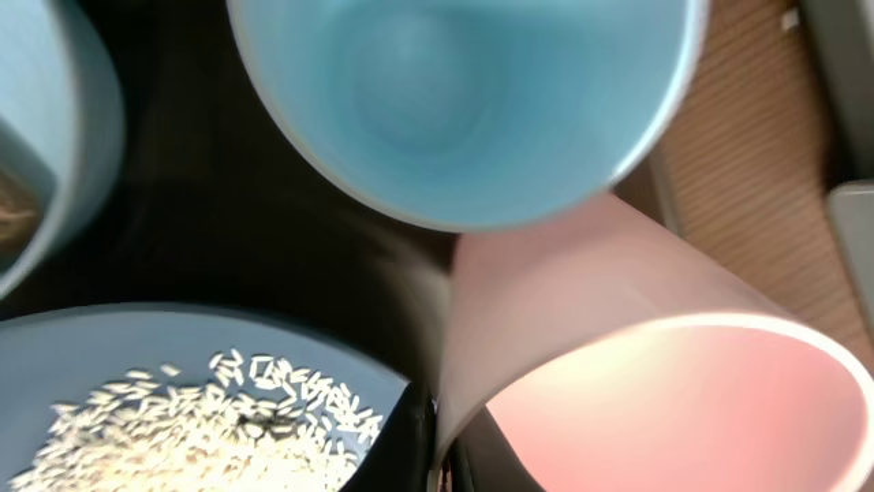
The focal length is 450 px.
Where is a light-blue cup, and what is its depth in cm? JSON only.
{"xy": [471, 110], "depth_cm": 15.1}
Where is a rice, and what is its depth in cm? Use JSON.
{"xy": [156, 436], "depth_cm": 15.2}
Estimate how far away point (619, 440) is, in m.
0.118
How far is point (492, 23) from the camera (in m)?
0.139
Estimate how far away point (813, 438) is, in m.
0.090
